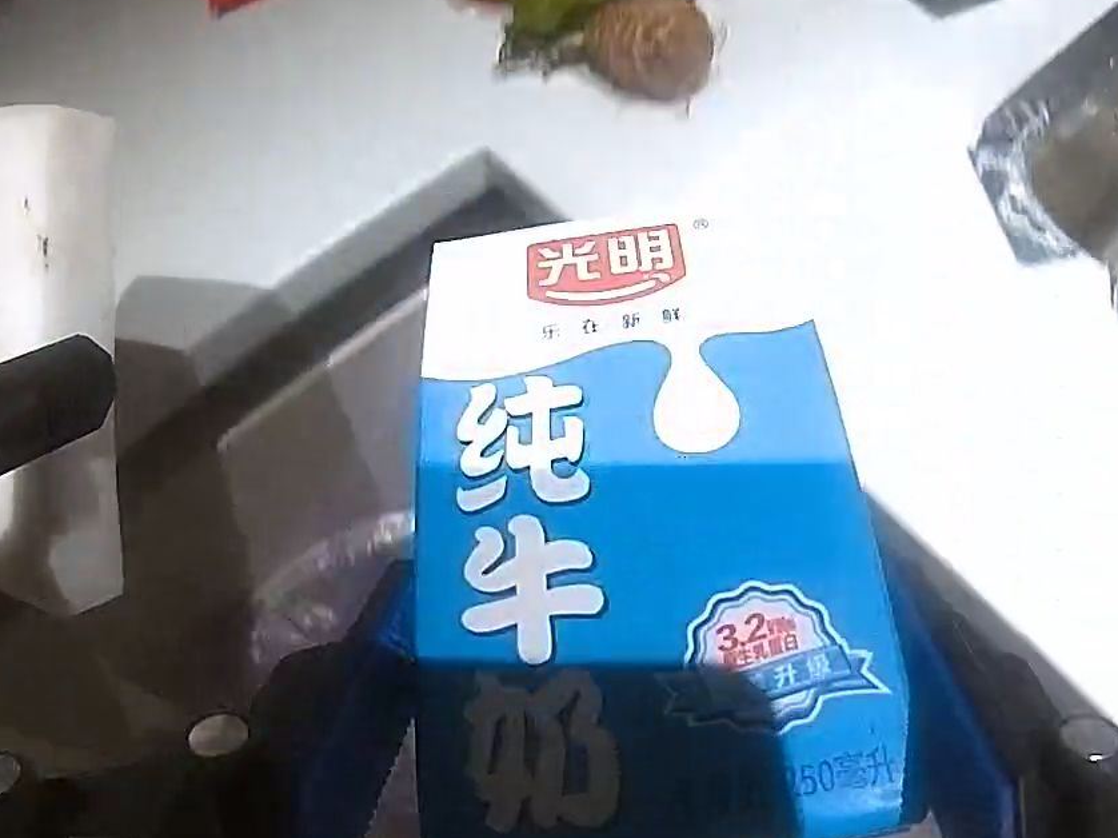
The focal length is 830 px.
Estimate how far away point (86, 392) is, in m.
0.124
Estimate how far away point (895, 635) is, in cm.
10.0
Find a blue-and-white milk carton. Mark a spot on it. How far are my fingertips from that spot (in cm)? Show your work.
Where the fingertips would meet: pixel (656, 594), depth ≈ 12.9 cm
Blue-and-white milk carton: pixel (655, 545), depth ≈ 10.8 cm
Forward = object depth − fingertip depth = 10.8 − 12.9 = -2.1 cm
Right of the fingertips ≈ 0.0 cm
Down from the fingertips ≈ -1.3 cm
Distance = √(forward² + right² + down²) = √((-2.1)² + 0.0² + (-1.3)²) = 2.5 cm
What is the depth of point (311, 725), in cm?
7.6
